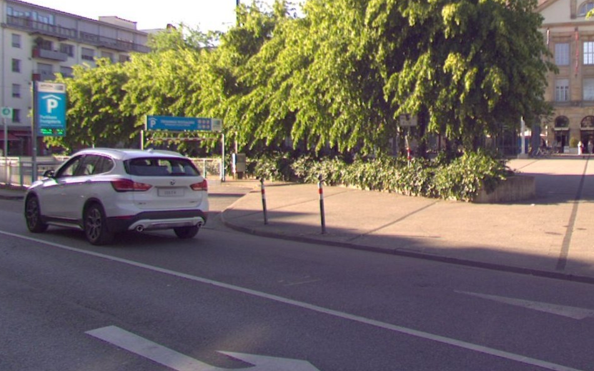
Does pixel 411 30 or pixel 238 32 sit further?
pixel 238 32

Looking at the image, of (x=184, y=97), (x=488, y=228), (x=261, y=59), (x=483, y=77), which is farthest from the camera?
(x=184, y=97)

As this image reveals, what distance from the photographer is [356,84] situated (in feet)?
63.1

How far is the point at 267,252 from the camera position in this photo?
11.4 metres

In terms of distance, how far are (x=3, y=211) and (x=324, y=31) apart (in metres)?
11.9

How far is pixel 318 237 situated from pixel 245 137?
17.3 meters

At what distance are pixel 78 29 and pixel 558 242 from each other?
83.4m

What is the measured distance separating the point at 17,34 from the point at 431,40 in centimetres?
7055

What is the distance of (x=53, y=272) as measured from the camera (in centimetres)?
938

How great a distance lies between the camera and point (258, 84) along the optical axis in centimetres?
2672

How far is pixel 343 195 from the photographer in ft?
74.8

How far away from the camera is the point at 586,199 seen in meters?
18.6

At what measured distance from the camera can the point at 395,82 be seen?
1901 centimetres

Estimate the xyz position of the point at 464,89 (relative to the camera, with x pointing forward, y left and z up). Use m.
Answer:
(16.04, -4.45, 2.49)

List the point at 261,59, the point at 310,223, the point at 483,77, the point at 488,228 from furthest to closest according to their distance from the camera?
the point at 261,59, the point at 483,77, the point at 310,223, the point at 488,228

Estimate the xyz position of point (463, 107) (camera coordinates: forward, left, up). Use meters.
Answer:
(15.71, -4.31, 1.96)

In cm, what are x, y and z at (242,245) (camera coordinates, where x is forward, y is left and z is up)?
(1266, 101, -113)

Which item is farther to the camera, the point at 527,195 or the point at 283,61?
the point at 283,61

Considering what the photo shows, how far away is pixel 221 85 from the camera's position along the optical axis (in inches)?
1169

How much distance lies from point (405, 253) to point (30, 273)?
5375 mm

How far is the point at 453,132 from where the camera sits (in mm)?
16606

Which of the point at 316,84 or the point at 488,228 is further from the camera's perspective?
the point at 316,84

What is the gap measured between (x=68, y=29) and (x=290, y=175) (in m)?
66.0
